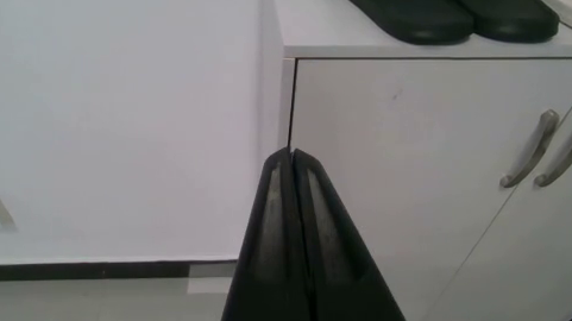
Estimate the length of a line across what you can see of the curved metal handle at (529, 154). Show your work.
Physical span ≈ 7.8 cm
Edges: (509, 187), (556, 113)
Span in pixels = sqrt((556 - 509)^2 + (187 - 113)^2) = 88 px
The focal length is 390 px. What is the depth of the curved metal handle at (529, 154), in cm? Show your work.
Depth = focal length * physical span / span in pixels = 390 * 7.8 / 88 = 34.6 cm
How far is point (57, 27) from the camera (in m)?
0.502
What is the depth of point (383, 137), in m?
0.311
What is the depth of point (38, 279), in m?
0.878
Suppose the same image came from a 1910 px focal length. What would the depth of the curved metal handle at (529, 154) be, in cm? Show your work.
Depth = focal length * physical span / span in pixels = 1910 * 7.8 / 88 = 169.3 cm
